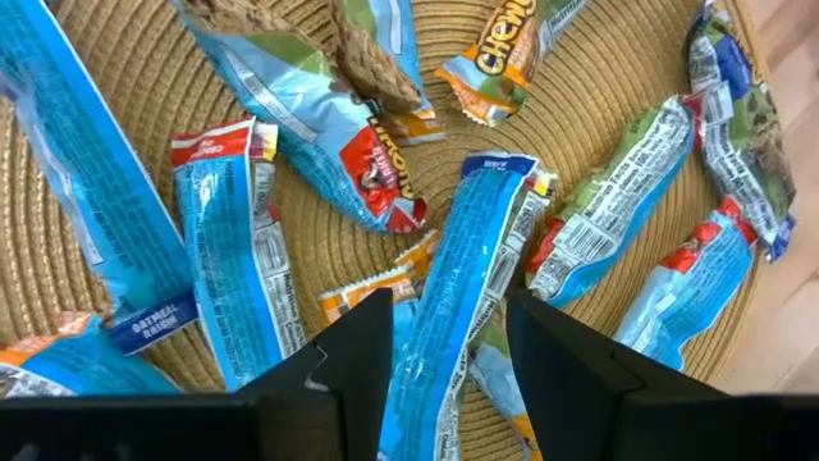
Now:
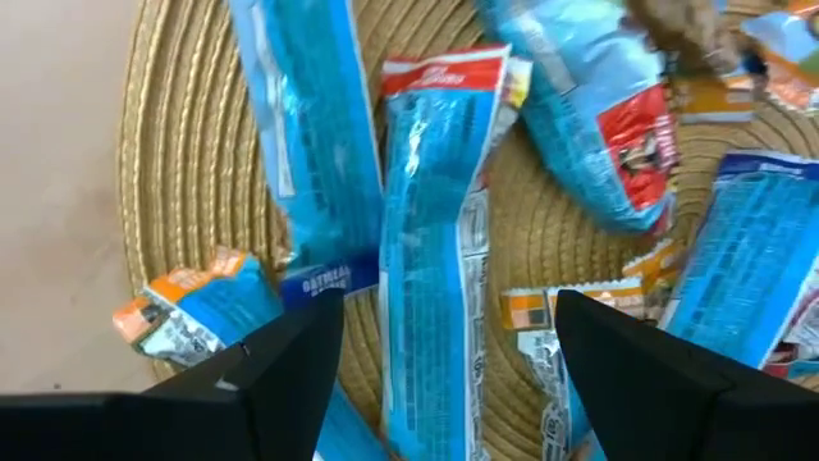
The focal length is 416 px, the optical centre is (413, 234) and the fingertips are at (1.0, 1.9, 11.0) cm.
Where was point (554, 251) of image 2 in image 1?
[353, 257]
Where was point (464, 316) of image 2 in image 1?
[273, 323]
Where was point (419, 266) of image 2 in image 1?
[224, 293]
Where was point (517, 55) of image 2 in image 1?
[264, 121]
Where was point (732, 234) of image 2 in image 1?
[457, 220]
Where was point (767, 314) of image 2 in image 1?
[475, 274]
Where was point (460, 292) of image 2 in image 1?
[265, 305]
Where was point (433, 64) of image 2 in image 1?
[204, 138]
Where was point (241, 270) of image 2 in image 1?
[87, 327]
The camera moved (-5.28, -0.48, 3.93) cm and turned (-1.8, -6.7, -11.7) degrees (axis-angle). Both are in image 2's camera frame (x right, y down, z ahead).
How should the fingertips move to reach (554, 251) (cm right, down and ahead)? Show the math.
Match in image 1: (353, 257)
Lens distortion: small
With the camera's turn undone = (353, 257) rotated by (1.8, 6.7, 11.7) degrees = (400, 236)
Shift in x = 400 - 554 = -154 px
Pixels from centre = 400 - 413 = -13 px
Depth = (focal length * move right - pixels from centre * move ahead) / shift = (416 * (-5.28) - (-13) * 3.93) / (-154) = (-2196.48 - (-51.09)) / (-154) = -2145.39 / (-154) = 13.9 cm
Right of the camera = (x - centre x) * depth / focal length = (554 - 413) * 13.9 / 416 = 4.7 cm
Down from the camera = (y - centre y) * depth / focal length = (251 - 234) * 13.9 / 416 = 0.6 cm
Offset = (right, down, depth) - fingertips = (4.7, 0.6, 13.9) - (1.0, 1.9, 11.0) = (3.7, -1.3, 2.9) cm
Between the fingers? no
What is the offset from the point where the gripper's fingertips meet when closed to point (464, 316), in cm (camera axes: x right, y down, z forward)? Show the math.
Match in image 1: (273, 323)
Lens distortion: small
With the camera's turn undone = (273, 323) rotated by (1.8, 6.7, 11.7) degrees = (313, 283)
Shift in x = 313 - 464 = -151 px
Pixels from centre = 313 - 413 = -100 px
Depth = (focal length * move right - pixels from centre * move ahead) / shift = (416 * (-5.28) - (-100) * 3.93) / (-151) = (-2196.48 - (-393)) / (-151) = -1803.48 / (-151) = 11.9 cm
Right of the camera = (x - centre x) * depth / focal length = (464 - 413) * 11.9 / 416 = 1.5 cm
Down from the camera = (y - centre y) * depth / focal length = (316 - 234) * 11.9 / 416 = 2.3 cm
Offset = (right, down, depth) - fingertips = (1.5, 2.3, 11.9) - (1.0, 1.9, 11.0) = (0.5, 0.4, 0.9) cm
Between the fingers? maybe
